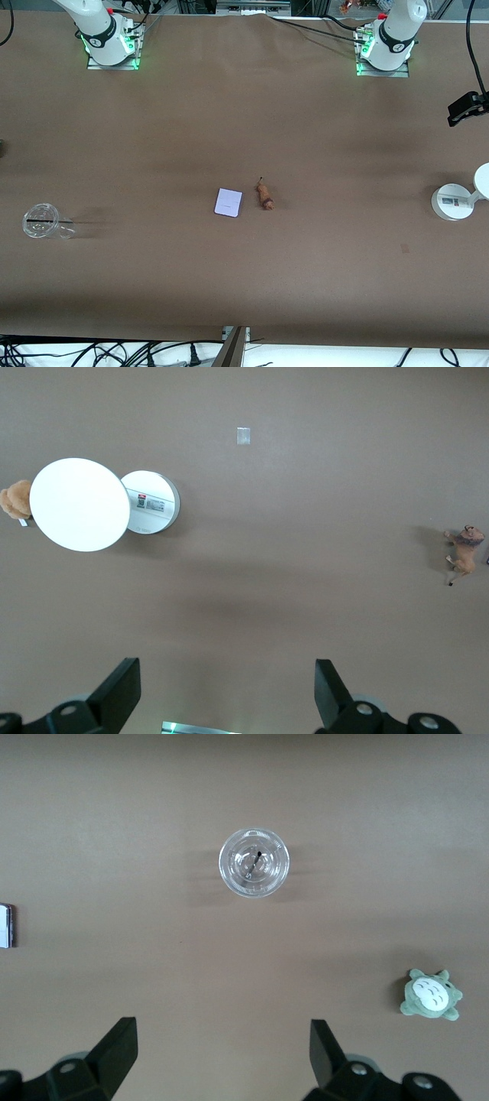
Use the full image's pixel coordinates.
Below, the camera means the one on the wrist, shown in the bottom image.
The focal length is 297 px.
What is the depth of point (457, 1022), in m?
0.605
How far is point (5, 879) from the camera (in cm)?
56.8
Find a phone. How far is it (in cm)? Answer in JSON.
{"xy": [5, 926], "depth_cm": 56.6}
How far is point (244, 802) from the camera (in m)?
0.539
